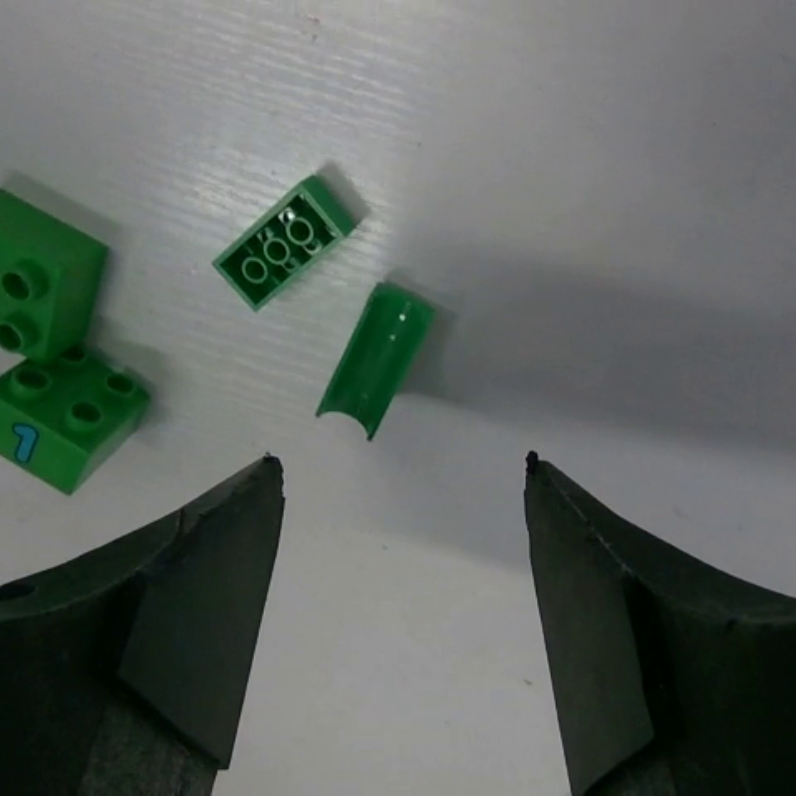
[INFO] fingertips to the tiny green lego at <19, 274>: 10cm
